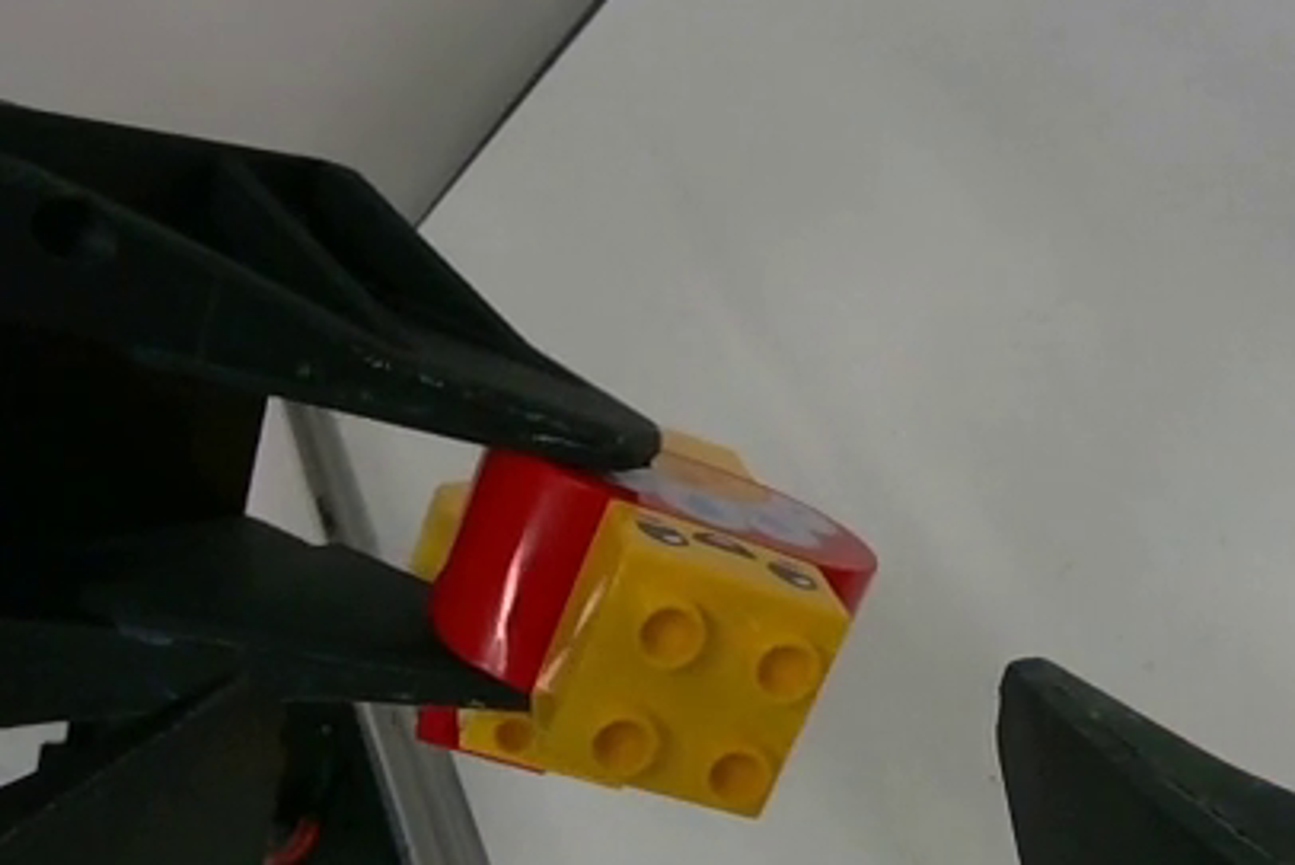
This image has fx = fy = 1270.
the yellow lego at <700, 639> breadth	3 cm
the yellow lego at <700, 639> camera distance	16 cm
